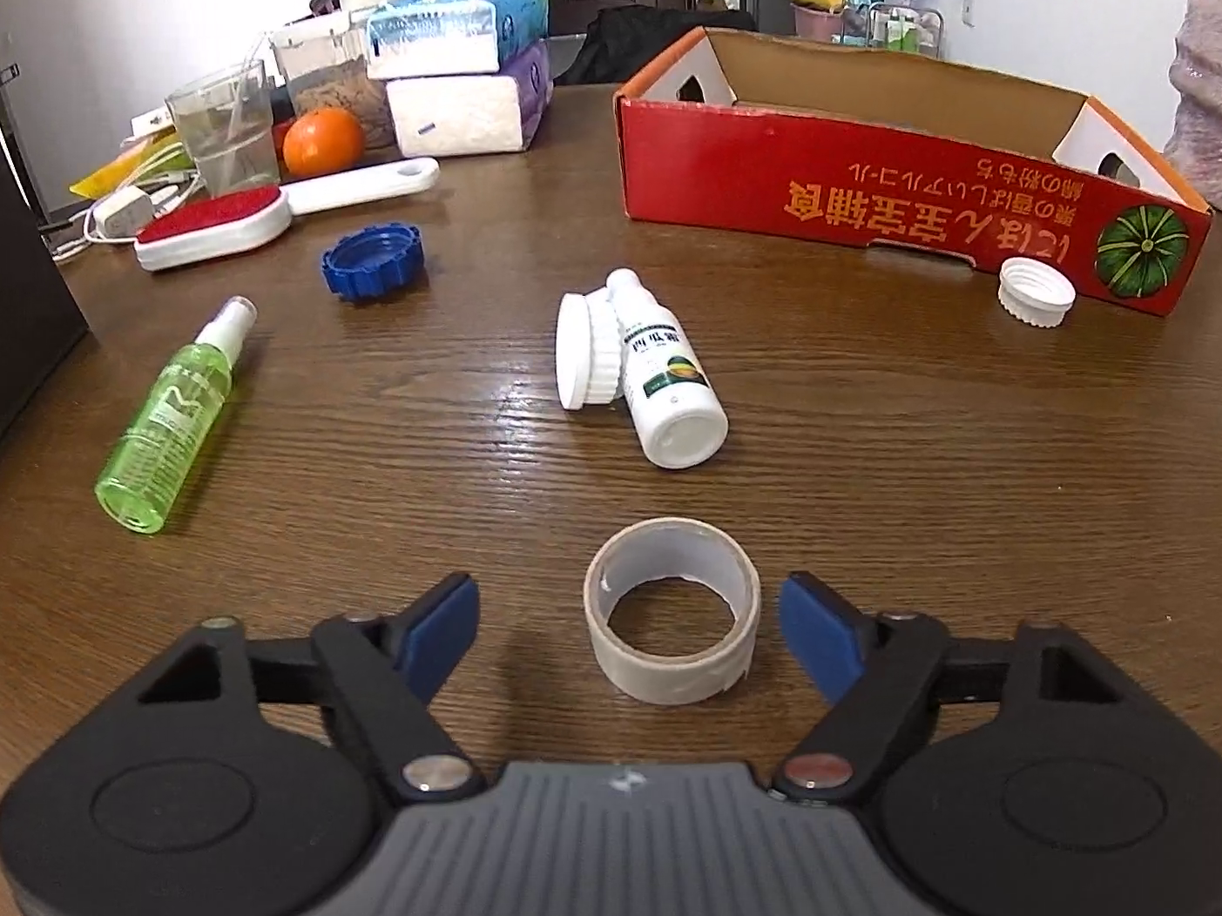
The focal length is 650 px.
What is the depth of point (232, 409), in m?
0.26
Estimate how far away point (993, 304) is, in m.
0.29
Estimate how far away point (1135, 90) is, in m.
0.78
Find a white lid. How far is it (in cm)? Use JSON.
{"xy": [1033, 292], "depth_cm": 26.7}
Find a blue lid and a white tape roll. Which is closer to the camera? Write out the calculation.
Blue lid: pixel (361, 276), depth ≈ 29.2 cm
White tape roll: pixel (660, 548), depth ≈ 17.9 cm
Compare the depths: 17.9 < 29.2
Closer to the camera: white tape roll
